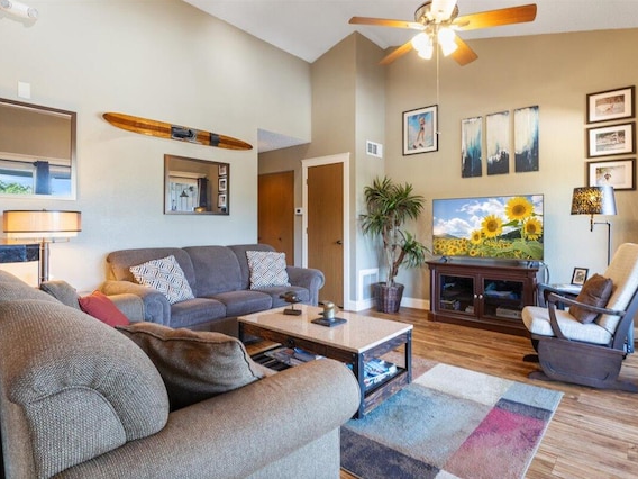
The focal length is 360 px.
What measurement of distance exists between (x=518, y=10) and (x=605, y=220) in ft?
8.18

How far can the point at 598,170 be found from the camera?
3.64 metres

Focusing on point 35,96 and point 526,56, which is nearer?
point 35,96

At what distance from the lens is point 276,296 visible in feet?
12.3

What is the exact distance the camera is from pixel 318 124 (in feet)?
17.7

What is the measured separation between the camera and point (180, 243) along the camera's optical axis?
4.07 meters

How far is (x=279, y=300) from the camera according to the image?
376 cm

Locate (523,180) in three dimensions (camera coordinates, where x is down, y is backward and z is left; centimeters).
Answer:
(-69, -410, -240)

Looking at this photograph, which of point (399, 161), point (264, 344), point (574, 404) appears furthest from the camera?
point (399, 161)

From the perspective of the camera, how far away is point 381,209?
4887mm

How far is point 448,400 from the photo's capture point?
7.67ft

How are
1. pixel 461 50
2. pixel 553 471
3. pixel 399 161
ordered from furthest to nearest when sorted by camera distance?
pixel 399 161 → pixel 461 50 → pixel 553 471

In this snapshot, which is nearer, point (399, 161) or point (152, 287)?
point (152, 287)

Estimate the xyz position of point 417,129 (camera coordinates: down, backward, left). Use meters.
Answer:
(-1.55, -5.02, -1.39)

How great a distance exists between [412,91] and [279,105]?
191cm

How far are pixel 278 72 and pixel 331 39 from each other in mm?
885

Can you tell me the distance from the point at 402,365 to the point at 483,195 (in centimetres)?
256

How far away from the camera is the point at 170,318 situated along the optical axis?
9.86ft

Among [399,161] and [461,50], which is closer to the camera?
[461,50]

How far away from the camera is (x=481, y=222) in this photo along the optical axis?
168 inches

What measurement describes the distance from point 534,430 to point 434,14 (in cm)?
273

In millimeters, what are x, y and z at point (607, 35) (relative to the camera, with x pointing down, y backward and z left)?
(-2107, -3584, -2979)

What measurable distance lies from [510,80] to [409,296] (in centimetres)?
306
